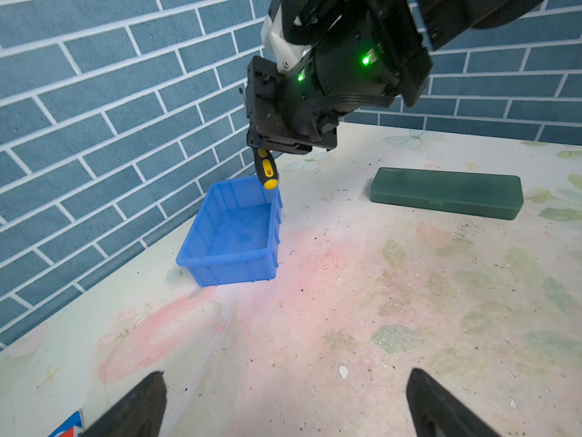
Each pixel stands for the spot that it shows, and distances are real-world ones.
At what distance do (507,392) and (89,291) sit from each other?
56.2cm

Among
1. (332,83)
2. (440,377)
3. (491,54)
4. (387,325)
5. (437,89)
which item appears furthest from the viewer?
(437,89)

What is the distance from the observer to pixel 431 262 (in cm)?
31.5

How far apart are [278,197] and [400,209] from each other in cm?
20.5

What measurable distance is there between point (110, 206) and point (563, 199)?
2.315 ft

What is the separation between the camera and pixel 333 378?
24.0cm

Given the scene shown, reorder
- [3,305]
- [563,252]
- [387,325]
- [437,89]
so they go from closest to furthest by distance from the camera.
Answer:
[387,325], [563,252], [3,305], [437,89]

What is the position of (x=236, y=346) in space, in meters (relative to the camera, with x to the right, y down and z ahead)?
(-0.065, 0.142, 0.283)

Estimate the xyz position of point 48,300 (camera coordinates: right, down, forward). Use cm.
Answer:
(-39.9, 12.7, 39.1)

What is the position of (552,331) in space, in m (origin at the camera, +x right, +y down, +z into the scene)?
(0.253, 0.102, 0.235)

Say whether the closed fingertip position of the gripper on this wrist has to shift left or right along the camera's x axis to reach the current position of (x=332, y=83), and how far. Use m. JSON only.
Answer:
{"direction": "right", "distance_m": 0.029}

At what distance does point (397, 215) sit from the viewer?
1.275 feet

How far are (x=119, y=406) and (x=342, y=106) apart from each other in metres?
0.19

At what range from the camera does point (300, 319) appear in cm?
29.2

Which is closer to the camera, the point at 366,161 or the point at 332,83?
the point at 332,83

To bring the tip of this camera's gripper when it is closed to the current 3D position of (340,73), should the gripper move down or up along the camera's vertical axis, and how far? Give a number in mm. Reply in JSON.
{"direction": "up", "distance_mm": 140}

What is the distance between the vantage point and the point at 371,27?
136mm

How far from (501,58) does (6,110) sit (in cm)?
81.4

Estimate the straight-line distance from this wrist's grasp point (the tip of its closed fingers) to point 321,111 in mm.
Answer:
170

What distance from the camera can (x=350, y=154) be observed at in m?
0.55

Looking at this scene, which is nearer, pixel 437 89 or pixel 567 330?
pixel 567 330

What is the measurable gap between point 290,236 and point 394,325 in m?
0.19

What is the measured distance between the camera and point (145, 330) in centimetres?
32.6

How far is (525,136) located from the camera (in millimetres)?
529

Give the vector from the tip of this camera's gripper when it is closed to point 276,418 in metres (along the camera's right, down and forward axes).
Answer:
(-0.012, 0.124, 0.131)

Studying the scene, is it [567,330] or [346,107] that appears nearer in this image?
[346,107]

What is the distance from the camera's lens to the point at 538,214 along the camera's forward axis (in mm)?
341
